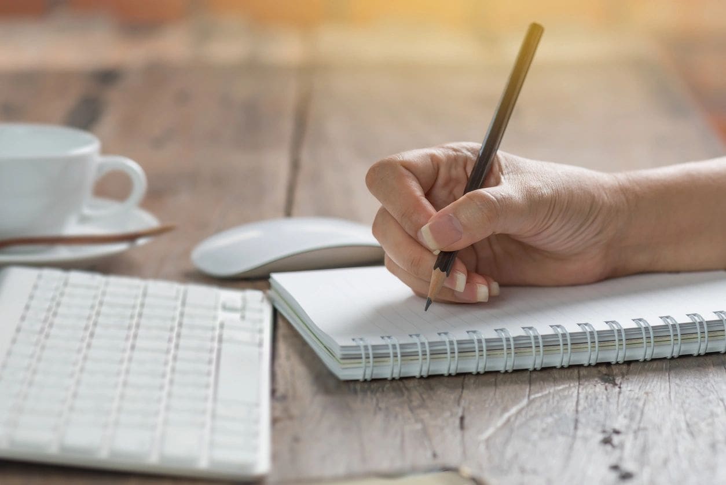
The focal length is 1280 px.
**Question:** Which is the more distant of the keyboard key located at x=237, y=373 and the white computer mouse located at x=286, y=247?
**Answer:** white computer mouse

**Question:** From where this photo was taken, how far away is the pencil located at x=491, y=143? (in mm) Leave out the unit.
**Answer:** 587

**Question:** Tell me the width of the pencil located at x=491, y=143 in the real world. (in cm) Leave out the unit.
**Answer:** 0.7

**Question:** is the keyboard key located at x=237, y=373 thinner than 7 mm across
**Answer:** Nope.

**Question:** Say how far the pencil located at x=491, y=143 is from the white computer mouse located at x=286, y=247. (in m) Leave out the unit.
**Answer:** 0.124

